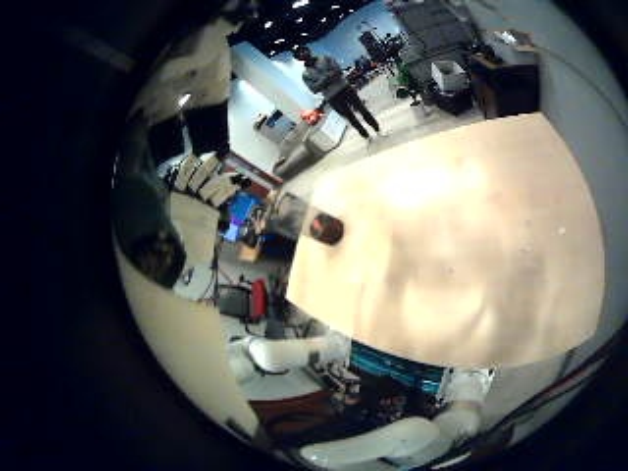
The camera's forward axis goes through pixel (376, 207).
Q1. Compute the norm of the vector from the spot at pixel x=377, y=199 to the spot at pixel x=479, y=183. (in metres) A rough figure will do. Return JSON.
A1. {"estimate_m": 0.4}

Q2. Tell me the distance between the camera and the spot at pixel x=330, y=87. (in metres) A rough figure will do. Return JSON.
A2. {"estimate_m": 1.4}

Q3. Give me the depth of the spot at pixel x=426, y=112. (in metres) A rough figure will do. Return JSON.
A3. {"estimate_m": 1.8}

Q4. In terms of distance to the camera, which is greater: the spot at pixel x=377, y=199 or the spot at pixel x=403, y=91? Return JSON.
A4. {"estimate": "spot at pixel x=403, y=91"}

Q5. Compute the depth of the spot at pixel x=336, y=165 in camera coordinates. (in metres) A rough figure will do. Return JSON.
A5. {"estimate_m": 2.4}

Q6. Is it the case that the spot at pixel x=479, y=183 lies farther from the camera than the spot at pixel x=254, y=279? Return JSON.
A6. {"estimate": false}

